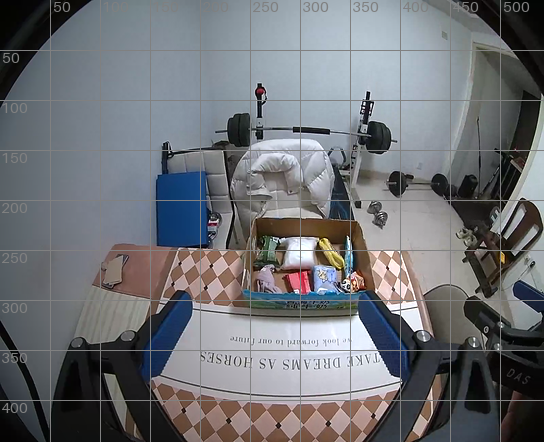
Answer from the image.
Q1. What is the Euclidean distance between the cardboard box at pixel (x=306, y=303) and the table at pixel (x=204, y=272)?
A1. 33.9 centimeters

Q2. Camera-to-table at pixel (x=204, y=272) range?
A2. 64.4 centimeters

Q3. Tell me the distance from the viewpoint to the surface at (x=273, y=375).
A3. 42.9 centimeters

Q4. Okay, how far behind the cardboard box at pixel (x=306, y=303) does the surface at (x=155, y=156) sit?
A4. 47.4 centimeters

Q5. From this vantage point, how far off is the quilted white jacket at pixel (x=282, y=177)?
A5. 116.0 centimeters

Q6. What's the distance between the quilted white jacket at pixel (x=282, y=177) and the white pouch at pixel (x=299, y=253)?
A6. 66.4 centimeters

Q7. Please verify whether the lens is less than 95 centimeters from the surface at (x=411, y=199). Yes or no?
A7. no

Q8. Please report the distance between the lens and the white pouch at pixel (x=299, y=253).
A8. 61.5 centimeters

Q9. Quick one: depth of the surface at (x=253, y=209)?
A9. 123.8 centimeters

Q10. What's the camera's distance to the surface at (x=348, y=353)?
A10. 45.6 centimeters

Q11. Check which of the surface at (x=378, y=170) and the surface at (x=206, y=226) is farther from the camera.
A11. the surface at (x=378, y=170)

